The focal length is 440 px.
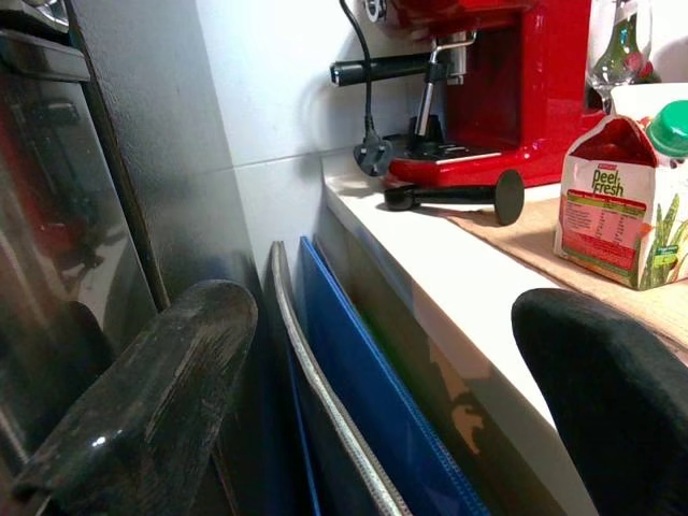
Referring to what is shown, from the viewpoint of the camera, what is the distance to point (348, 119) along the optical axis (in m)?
0.643

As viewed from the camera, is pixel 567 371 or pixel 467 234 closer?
pixel 567 371

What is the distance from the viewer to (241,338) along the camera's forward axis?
3.65 inches

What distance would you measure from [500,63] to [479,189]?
20.3cm

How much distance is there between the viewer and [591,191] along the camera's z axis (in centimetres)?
26.0

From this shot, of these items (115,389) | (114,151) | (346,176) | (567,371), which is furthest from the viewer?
(346,176)

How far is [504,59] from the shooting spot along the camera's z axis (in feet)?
1.595

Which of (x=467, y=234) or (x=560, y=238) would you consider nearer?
(x=560, y=238)

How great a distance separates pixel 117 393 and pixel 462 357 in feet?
0.650

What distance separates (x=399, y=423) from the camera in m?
0.296

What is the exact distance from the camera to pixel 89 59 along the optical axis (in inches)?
5.03

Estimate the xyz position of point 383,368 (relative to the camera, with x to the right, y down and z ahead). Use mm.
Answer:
(27, 84, 334)

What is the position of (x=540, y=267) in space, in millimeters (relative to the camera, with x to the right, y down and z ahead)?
(126, 6, 287)

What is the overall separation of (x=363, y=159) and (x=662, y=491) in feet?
1.572

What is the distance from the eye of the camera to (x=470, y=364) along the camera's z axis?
0.223 metres

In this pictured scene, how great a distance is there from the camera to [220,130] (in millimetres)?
543
